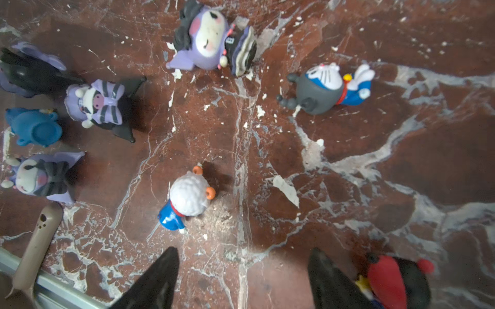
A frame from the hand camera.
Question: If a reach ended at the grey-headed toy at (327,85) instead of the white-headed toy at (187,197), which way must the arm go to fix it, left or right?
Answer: left

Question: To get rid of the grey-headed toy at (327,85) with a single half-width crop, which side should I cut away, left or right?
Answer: right

